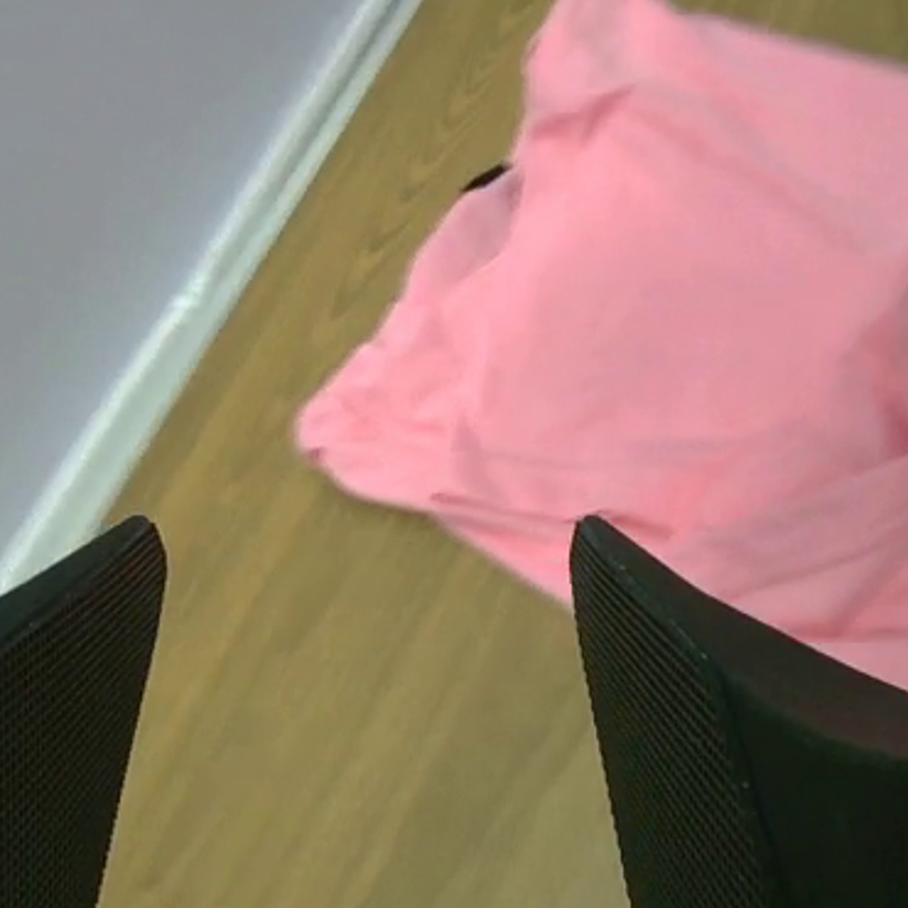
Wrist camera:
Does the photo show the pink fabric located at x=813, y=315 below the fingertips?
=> No.
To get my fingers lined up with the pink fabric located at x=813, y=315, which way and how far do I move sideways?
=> Should be 15 centimeters to the right.
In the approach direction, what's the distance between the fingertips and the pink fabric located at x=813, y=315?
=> Looks like 16 centimeters.
